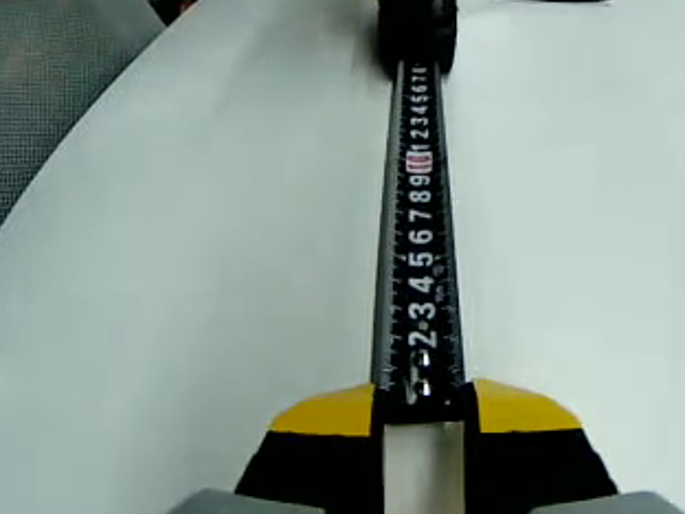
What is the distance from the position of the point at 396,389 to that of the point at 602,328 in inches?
2.92

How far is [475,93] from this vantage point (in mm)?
236

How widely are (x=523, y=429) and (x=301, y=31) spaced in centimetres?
32.0

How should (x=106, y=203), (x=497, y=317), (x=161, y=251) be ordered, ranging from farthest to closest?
(x=106, y=203) > (x=161, y=251) > (x=497, y=317)

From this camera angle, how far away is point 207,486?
0.133 metres

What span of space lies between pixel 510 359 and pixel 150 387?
4.97 inches

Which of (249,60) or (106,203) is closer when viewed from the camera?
(106,203)

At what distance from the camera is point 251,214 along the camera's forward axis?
0.205m

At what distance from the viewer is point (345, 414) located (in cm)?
9.8

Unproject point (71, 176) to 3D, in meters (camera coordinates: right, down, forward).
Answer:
(-0.171, -0.040, 0.252)

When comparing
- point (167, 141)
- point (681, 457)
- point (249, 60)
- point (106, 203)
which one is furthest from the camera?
point (249, 60)

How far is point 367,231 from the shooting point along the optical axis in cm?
18.7

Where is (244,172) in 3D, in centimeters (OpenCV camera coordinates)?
(-4.9, -4.0, 22.4)

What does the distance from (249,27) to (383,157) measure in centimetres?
21.7

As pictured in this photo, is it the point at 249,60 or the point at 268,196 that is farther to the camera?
the point at 249,60

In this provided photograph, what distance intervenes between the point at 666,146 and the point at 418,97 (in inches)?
5.12

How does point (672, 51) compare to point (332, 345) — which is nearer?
point (332, 345)

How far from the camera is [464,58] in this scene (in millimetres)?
262

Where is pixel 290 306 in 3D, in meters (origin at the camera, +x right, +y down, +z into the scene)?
(-0.019, 0.018, 0.171)

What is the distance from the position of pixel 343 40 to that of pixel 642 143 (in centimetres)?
21.1

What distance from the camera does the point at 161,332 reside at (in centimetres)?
17.2

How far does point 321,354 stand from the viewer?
156 mm

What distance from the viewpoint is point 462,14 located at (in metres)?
0.305
